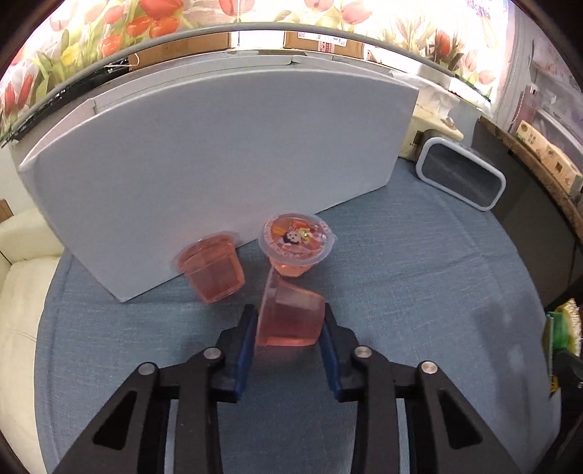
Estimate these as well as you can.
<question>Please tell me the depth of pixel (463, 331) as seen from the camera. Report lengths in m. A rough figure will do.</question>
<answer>0.13 m</answer>
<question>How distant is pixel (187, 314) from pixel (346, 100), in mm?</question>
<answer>172 mm</answer>
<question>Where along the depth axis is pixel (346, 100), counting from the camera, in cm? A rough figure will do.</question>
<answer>12 cm</answer>
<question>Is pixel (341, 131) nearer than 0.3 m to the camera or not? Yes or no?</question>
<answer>yes</answer>
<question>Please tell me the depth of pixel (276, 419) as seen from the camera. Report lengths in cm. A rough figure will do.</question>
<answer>10 cm</answer>
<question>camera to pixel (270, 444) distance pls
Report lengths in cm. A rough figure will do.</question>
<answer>9 cm</answer>
